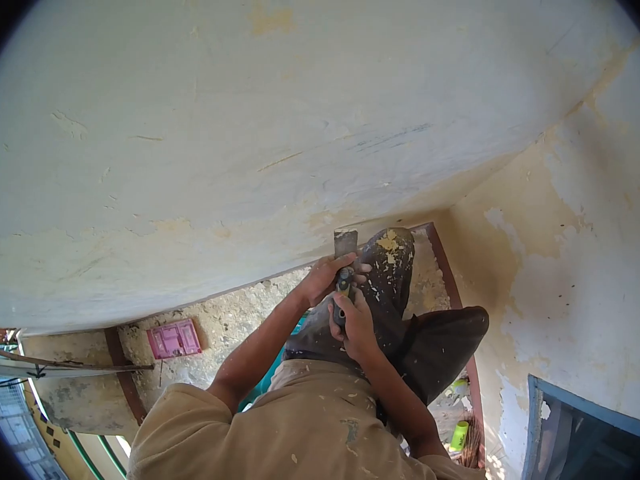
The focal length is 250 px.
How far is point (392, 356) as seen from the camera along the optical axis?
456mm

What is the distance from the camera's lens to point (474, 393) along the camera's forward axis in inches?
30.60

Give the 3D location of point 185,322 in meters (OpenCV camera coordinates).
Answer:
(-0.632, 0.382, 0.976)

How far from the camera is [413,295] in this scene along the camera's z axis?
0.94 meters

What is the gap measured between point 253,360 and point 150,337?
103.0 centimetres

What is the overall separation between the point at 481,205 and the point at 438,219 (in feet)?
0.96

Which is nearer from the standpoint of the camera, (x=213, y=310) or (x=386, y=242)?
(x=386, y=242)

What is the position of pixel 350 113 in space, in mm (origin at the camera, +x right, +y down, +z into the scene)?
(21, -88, 155)

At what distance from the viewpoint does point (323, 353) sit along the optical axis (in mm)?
445

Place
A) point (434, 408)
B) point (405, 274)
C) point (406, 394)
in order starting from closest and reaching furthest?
point (406, 394), point (405, 274), point (434, 408)

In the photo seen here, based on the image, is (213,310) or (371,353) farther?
(213,310)

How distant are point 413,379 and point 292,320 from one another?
11.36 inches

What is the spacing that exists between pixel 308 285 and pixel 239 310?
703mm

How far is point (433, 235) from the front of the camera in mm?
906

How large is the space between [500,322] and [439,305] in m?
0.37

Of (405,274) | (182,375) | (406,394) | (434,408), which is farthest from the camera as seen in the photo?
(182,375)

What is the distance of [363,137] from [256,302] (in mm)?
930

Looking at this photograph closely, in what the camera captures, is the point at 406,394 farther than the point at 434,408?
No

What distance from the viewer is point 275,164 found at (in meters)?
0.19

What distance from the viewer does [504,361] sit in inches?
20.95

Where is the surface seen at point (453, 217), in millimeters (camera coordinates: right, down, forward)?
(424, -72, 696)

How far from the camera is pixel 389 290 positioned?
51.4 cm

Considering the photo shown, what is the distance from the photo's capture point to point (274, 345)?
1.250 ft
